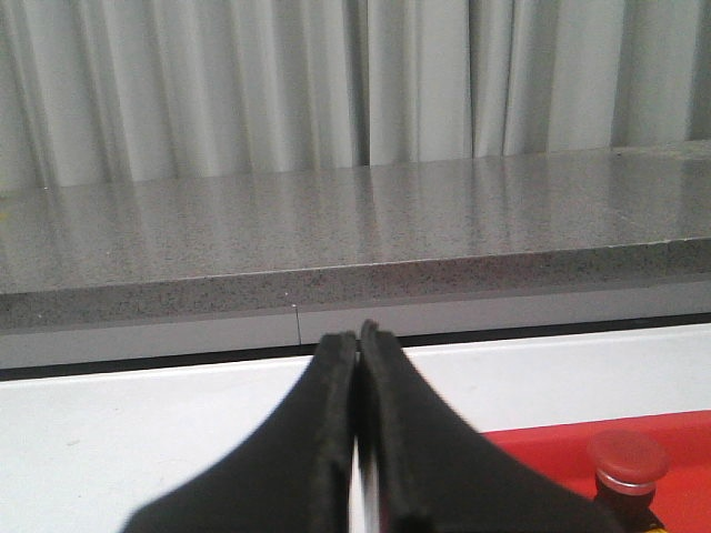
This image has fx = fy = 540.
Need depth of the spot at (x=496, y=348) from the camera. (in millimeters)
564
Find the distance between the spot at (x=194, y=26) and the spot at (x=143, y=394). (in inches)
27.2
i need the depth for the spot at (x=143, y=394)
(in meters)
0.525
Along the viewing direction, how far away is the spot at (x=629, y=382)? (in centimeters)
48.8
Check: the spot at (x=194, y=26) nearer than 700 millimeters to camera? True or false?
false
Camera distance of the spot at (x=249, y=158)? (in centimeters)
108.9
